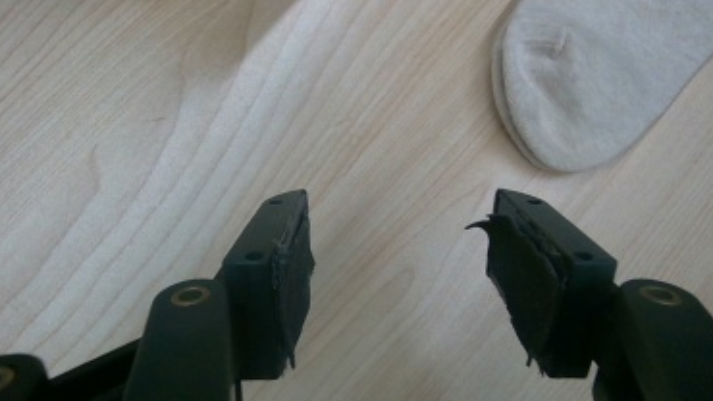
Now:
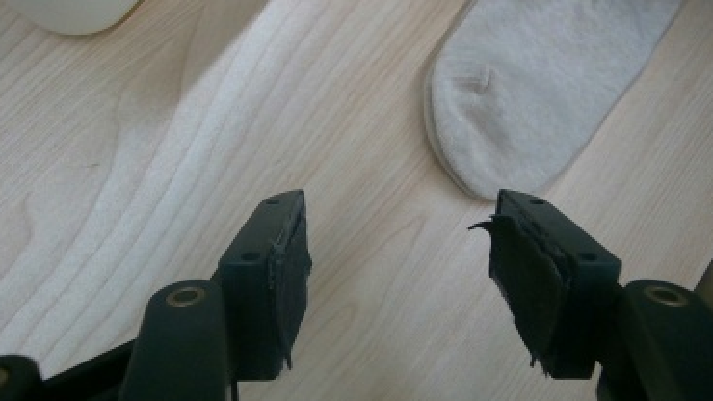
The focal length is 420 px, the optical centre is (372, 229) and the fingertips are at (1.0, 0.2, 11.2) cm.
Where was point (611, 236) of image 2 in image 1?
[680, 214]
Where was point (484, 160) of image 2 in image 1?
[552, 128]
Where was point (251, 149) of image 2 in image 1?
[314, 109]
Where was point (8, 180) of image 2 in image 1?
[78, 130]
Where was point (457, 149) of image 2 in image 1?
[527, 115]
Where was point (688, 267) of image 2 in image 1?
out of view
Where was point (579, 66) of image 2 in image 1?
[658, 33]
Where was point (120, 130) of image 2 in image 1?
[185, 84]
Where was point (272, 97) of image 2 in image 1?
[337, 56]
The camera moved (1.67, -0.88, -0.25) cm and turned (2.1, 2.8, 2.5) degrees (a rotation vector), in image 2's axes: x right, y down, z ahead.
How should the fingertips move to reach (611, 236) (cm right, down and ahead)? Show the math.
Match in image 1: (680, 214)
Lens distortion: small
Corrected for the turn = (680, 214) rotated by (-2.1, -2.8, -2.5) degrees = (649, 217)
Parallax in x = 649 - 611 = 38 px
Pixels from centre = 649 - 372 = 277 px
Depth = (focal length · move right - pixels from centre · move ahead) / parallax = (420 · 1.67 - 277 · (-0.25)) / 38 = (701.4 - (-69.25)) / 38 = 770.65 / 38 = 20.3 cm
Right of the camera ≈ 11.7 cm
Down from the camera ≈ 0.3 cm
Offset = (right, down, depth) - fingertips = (11.7, 0.3, 20.3) - (1.0, 0.2, 11.2) = (10.7, 0.1, 9.1) cm
Between the fingers? no
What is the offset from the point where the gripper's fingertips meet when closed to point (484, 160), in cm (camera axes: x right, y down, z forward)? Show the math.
Match in image 1: (552, 128)
Lens distortion: small
Corrected for the turn = (552, 128) rotated by (-2.1, -2.8, -2.5) degrees = (523, 139)
Parallax in x = 523 - 484 = 39 px
Pixels from centre = 523 - 372 = 151 px
Depth = (focal length · move right - pixels from centre · move ahead) / parallax = (420 · 1.67 - 151 · (-0.25)) / 39 = (701.4 - (-37.75)) / 39 = 739.15 / 39 = 19.0 cm
Right of the camera = (x - centre x) · depth / focal length = (484 - 372) · 19.0 / 420 = 5.1 cm
Down from the camera = (y - centre y) · depth / focal length = (160 - 229) · 19.0 / 420 = -3.1 cm
Offset = (right, down, depth) - fingertips = (5.1, -3.1, 19.0) - (1.0, 0.2, 11.2) = (4.1, -3.3, 7.8) cm
Between the fingers? no
